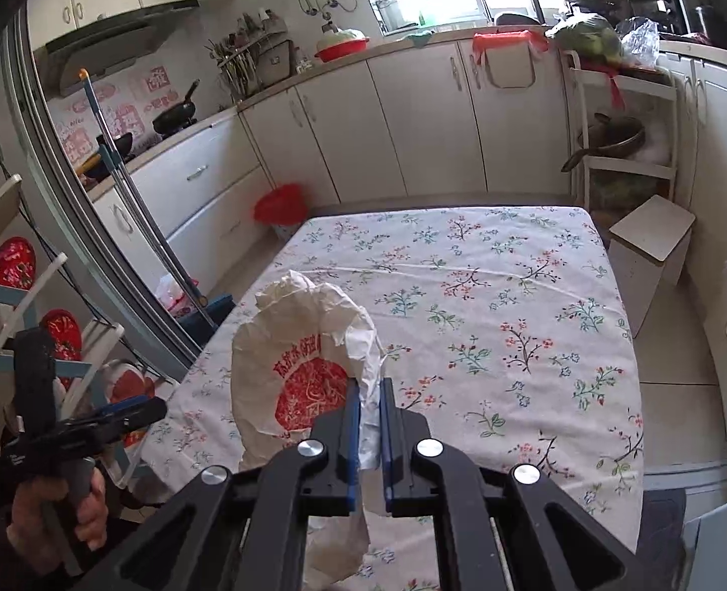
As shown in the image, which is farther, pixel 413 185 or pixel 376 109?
pixel 413 185

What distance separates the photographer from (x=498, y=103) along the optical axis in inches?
35.87

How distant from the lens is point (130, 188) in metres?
0.594

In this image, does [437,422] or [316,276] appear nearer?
[437,422]

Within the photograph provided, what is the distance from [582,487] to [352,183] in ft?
4.865

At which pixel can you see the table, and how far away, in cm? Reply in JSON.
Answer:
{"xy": [546, 298], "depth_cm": 27.8}

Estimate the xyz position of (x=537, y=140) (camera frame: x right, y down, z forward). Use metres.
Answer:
(0.655, -0.603, 0.940)

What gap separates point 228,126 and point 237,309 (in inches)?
51.79

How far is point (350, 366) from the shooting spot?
0.389 ft

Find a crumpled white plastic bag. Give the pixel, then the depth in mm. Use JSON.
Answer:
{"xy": [294, 363], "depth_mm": 135}

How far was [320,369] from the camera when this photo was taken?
0.130 metres

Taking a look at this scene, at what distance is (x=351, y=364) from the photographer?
0.117 meters

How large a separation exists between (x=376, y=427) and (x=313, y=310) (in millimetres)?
58

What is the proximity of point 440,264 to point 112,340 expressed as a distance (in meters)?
0.516

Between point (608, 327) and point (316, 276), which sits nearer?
point (608, 327)

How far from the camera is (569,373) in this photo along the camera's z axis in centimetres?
21.0

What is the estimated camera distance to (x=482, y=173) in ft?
3.769

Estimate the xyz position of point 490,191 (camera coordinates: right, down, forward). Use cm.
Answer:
(53.9, -45.1, 119.2)

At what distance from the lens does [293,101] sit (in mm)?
1210
